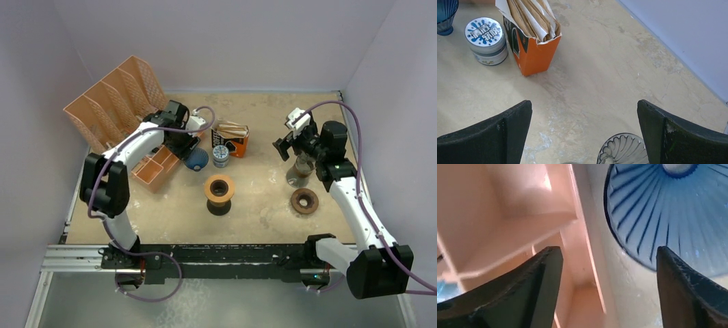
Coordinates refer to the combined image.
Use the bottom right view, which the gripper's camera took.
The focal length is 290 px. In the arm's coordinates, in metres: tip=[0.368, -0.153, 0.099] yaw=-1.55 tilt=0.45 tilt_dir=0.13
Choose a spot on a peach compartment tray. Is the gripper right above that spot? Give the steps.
Peach compartment tray: pixel (494, 172)
Going straight down, the gripper lands at: (616, 196)
Gap right in the picture ≈ -0.079 m
Gap up in the picture ≈ 0.027 m
Picture right, in the arm's axes = (cos(yaw), sin(yaw)) = (cos(-1.55), sin(-1.55)) = (0.021, -1.000)
Picture up, in the arm's axes = (-sin(yaw), cos(yaw)) = (1.000, 0.021)
Move = gap right * picture right + gap up * picture up = -0.079 * (0.021, -1.000) + 0.027 * (1.000, 0.021) = (0.025, 0.080) m
Goal = tip + move = (0.368, -0.153) + (0.025, 0.080) = (0.393, -0.073) m
Length of the move = sqrt(0.025^2 + 0.080^2) = 0.084 m
Lined up (within 0.02 m)? 0.084 >= 0.02, so no
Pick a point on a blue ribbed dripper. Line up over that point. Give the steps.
Blue ribbed dripper: pixel (705, 182)
Going straight down, the gripper lands at: (616, 196)
Gap right in the picture ≈ 0.062 m
Gap up in the picture ≈ 0.019 m
Picture right, in the arm's axes = (cos(yaw), sin(yaw)) = (cos(-1.55), sin(-1.55)) = (0.021, -1.000)
Picture up, in the arm's axes = (-sin(yaw), cos(yaw)) = (1.000, 0.021)
Move = gap right * picture right + gap up * picture up = 0.062 * (0.021, -1.000) + 0.019 * (1.000, 0.021) = (0.020, -0.062) m
Goal = tip + move = (0.368, -0.153) + (0.020, -0.062) = (0.388, -0.215) m
Length of the move = sqrt(0.020^2 + (-0.062)^2) = 0.065 m
Lined up already (within 0.02 m)? 0.065 >= 0.02, so no
